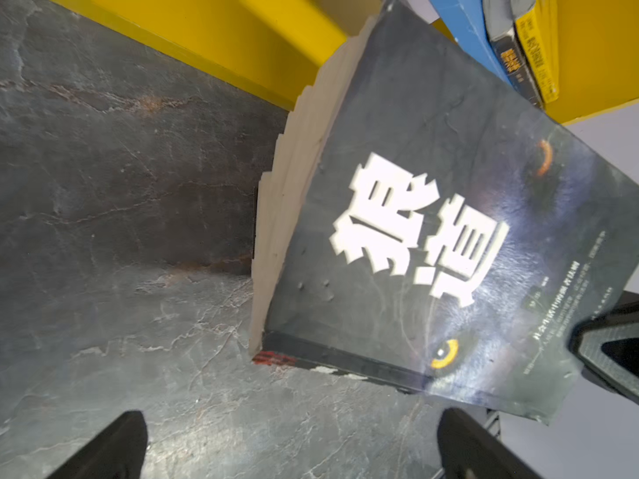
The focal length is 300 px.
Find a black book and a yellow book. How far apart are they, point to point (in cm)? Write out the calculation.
Black book: pixel (452, 233), depth ≈ 13.1 cm
Yellow book: pixel (534, 20), depth ≈ 20.7 cm
Offset in the image plane ≈ 17.6 cm
Depth offset = 20.7 − 13.1 = 7.6 cm
Distance = √(offset in the image plane² + depth offset²) = √(17.6² + 7.6²) = 19.2 cm
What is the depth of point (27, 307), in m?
0.140
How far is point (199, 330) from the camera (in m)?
0.198
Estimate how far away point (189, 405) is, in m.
0.188
